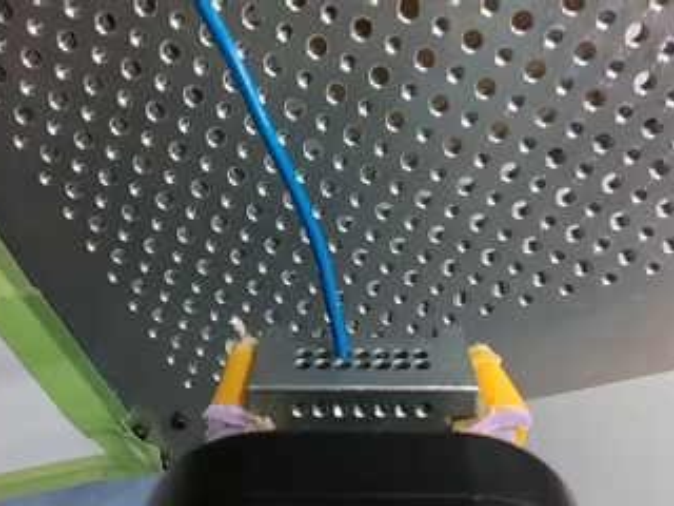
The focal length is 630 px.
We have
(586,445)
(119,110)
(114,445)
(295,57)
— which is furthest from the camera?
(114,445)

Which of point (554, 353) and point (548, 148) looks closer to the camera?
point (548, 148)

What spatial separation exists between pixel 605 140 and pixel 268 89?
0.485 ft

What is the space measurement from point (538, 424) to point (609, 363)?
0.193 feet

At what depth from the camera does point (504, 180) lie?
0.939 ft

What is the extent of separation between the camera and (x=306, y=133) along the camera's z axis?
0.938 ft

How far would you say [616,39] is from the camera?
9.85 inches

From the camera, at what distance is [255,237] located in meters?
0.317

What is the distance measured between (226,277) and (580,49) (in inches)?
7.81

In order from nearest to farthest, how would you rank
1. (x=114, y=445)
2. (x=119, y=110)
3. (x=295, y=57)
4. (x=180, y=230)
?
(x=295, y=57), (x=119, y=110), (x=180, y=230), (x=114, y=445)

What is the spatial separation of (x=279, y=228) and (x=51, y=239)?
0.120m

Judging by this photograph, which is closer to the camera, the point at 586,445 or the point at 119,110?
the point at 119,110

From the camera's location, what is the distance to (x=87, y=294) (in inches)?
13.74

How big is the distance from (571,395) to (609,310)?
60 mm

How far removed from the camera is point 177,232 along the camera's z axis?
0.322 meters

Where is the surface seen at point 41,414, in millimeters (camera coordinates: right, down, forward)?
(-189, 103, 410)

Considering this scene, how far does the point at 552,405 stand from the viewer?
1.165 feet

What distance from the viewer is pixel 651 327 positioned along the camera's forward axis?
0.318m

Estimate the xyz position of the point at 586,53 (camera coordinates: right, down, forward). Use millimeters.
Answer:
(101, -81, 257)

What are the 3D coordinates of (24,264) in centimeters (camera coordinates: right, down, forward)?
(-16.6, 0.6, 34.4)

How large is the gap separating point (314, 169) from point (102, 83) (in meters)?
0.101

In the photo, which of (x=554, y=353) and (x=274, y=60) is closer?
(x=274, y=60)

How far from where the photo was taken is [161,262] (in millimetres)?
332
